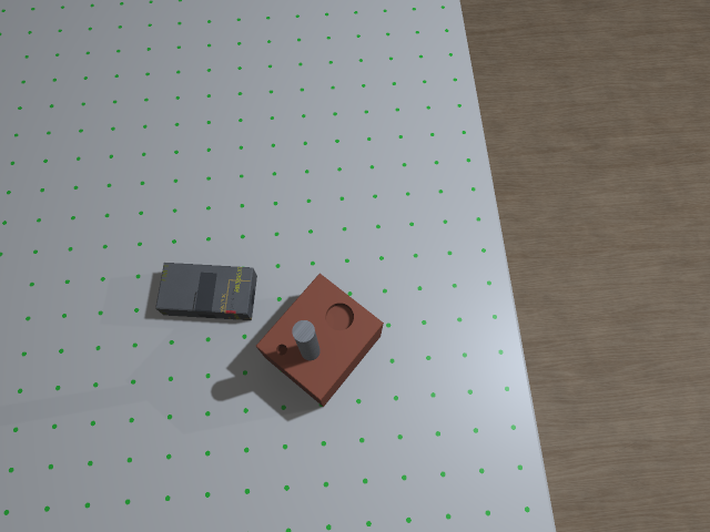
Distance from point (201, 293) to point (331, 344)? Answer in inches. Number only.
4.2

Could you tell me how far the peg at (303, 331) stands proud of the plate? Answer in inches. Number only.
2.3

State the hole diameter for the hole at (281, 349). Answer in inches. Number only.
0.3

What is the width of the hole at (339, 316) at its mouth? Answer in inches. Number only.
0.8

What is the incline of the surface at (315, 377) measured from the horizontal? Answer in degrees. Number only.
0

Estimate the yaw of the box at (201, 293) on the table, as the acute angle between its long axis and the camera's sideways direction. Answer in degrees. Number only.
3

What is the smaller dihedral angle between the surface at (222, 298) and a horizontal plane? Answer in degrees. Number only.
0

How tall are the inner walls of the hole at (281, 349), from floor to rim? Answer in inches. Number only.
0.4

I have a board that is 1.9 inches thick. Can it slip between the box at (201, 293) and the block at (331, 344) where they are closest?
no

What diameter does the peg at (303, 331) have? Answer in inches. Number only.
0.5

